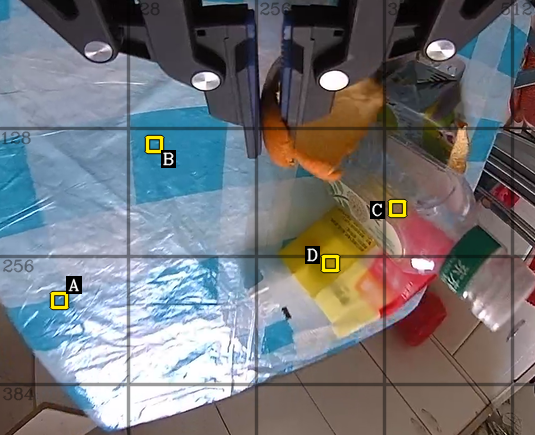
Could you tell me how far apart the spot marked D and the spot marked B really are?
15.5 cm

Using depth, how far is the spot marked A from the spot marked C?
22.6 cm

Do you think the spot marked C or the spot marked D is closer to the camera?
The spot marked C

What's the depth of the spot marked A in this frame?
19.8 cm

